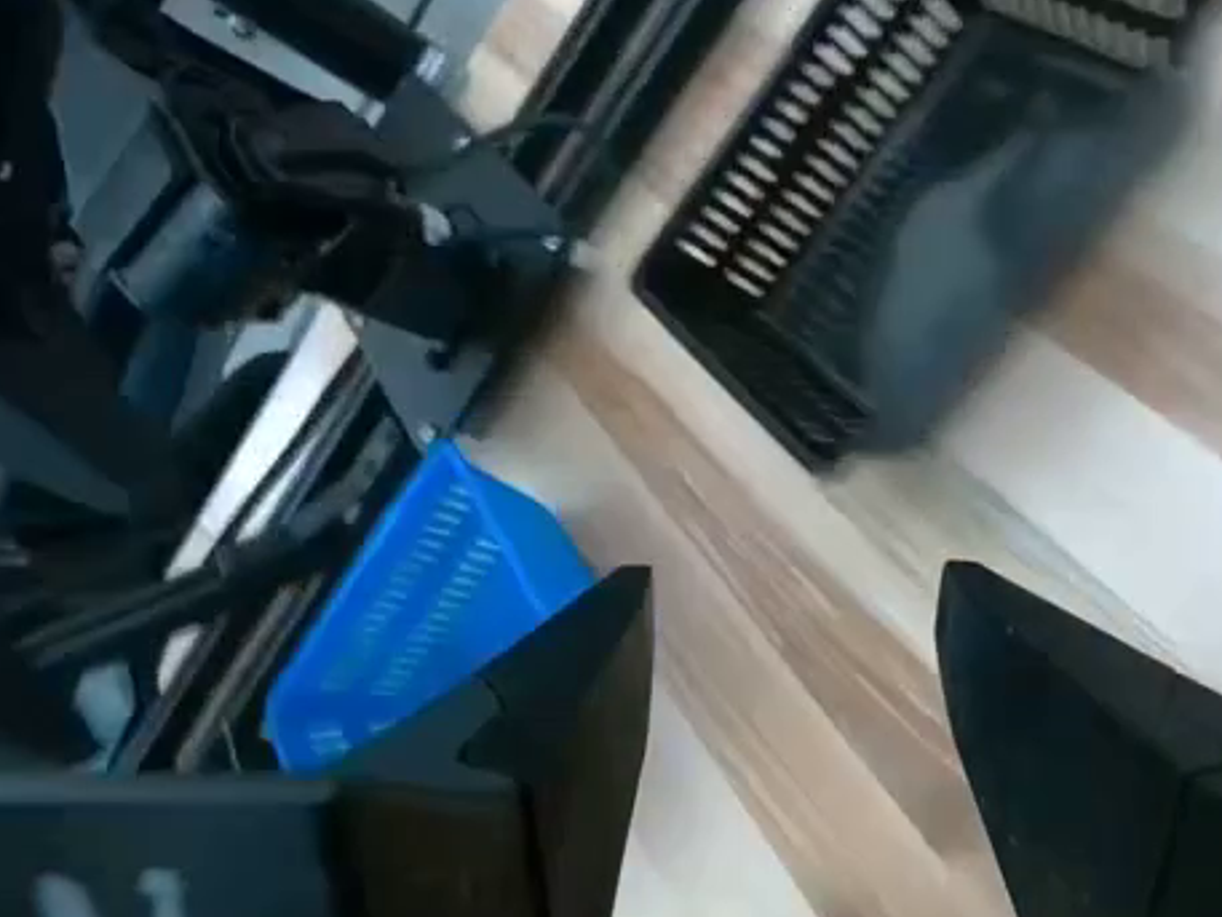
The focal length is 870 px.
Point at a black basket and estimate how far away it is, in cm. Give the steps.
Pixel: (832, 284)
Edge pixels: (795, 41), (1070, 263)
Size in pixels = sqrt((1070 - 795)^2 + (263 - 41)^2) = 353 px
Actual size ≈ 11.2 cm
Depth = focal length * actual size / size in pixels = 870 * 11.2 / 353 = 27.6 cm
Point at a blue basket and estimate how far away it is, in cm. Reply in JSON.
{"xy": [466, 573], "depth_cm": 37.5}
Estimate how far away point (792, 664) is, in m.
0.290
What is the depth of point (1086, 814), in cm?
7.1
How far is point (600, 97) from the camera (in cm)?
39.2
